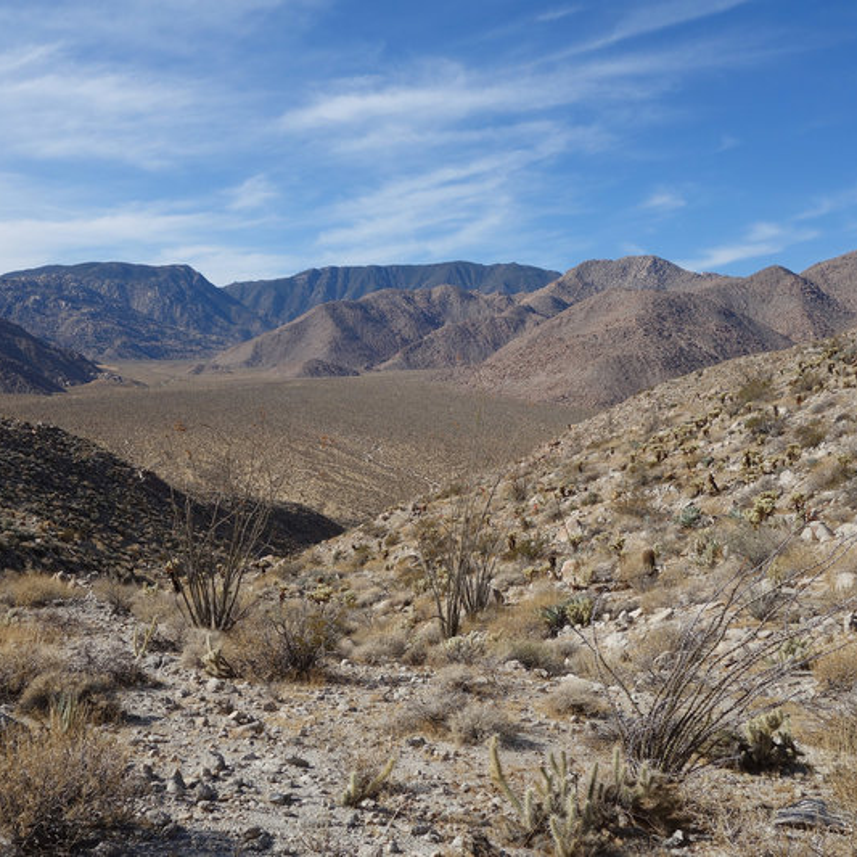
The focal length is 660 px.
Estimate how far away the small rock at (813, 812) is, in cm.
326.2
